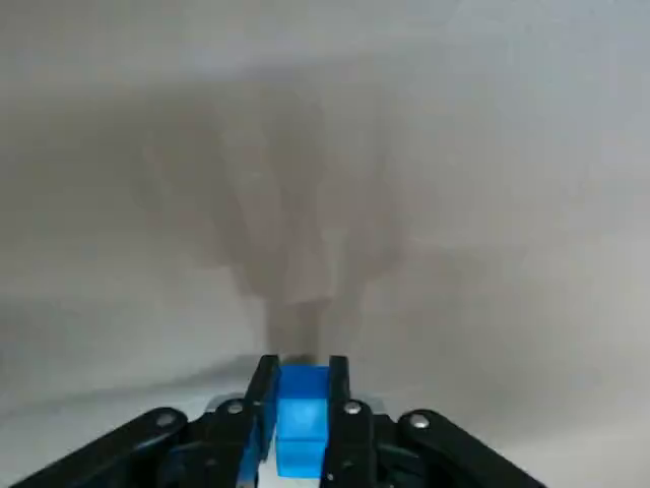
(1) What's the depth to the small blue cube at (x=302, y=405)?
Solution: 13.5 cm
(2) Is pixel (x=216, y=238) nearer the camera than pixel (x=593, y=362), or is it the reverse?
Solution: Pixel (x=216, y=238)
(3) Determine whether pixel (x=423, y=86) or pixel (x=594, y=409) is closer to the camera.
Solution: Pixel (x=423, y=86)
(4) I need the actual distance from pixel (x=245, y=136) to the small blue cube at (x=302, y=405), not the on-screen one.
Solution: 9.4 cm
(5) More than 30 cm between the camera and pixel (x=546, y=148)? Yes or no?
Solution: No
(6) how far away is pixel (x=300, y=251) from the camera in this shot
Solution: 15.1 cm
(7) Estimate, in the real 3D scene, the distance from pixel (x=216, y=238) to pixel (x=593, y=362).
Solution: 17.9 cm
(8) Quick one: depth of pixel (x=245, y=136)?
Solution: 13.5 cm
